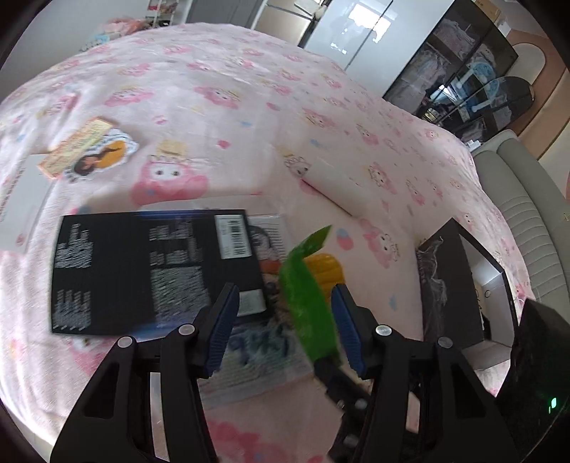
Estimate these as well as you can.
Prompt: Between the black barcoded box at (141, 274) and the sticker at (232, 235), which is nearer the lens?
Response: black barcoded box

Prompt: For a two-finger grasp, how wide is the sticker at (232, 235)? In cm, please. Leave out the unit.
Response: 2.6

Prompt: Give me the direct distance from the sticker at (232, 235) to the black barcoded box at (141, 274). In cm, please. Leave out the unit.
Response: 8.3

